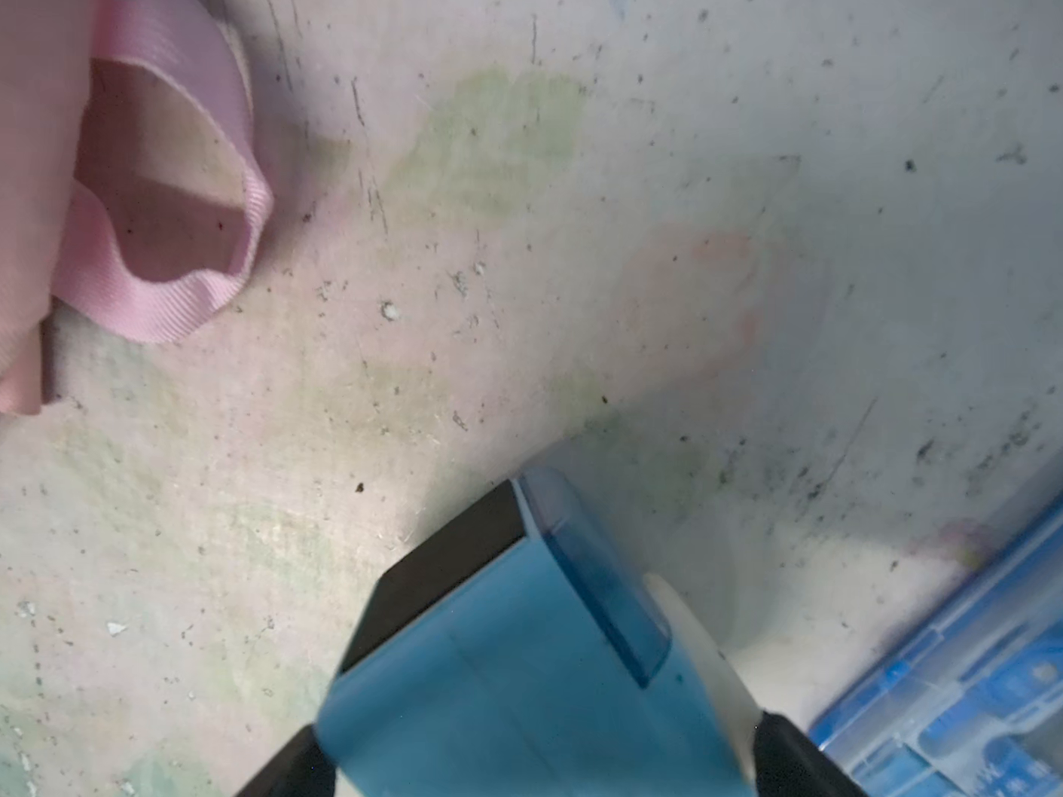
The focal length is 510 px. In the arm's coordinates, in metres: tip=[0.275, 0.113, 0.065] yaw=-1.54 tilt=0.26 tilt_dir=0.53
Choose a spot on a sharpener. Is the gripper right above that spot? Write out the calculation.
Sharpener: pixel (543, 688)
Where the gripper would land: (529, 747)
Gap right in the picture: about 0.004 m
Gap up in the picture: about 0.018 m
Picture right, in the arm's axes = (cos(yaw), sin(yaw)) = (cos(-1.54), sin(-1.54)) = (0.031, -1.000)
Picture up, in the arm's axes = (-sin(yaw), cos(yaw)) = (1.000, 0.031)
Move = gap right * picture right + gap up * picture up = 0.004 * (0.031, -1.000) + 0.018 * (1.000, 0.031) = (0.018, -0.003) m
Goal = tip + move = (0.275, 0.113) + (0.018, -0.003) = (0.293, 0.110) m
Distance to move = sqrt(0.018^2 + (-0.003)^2) = 0.018 m
Lined up (within 0.02 m)? 0.018 < 0.02, so yes
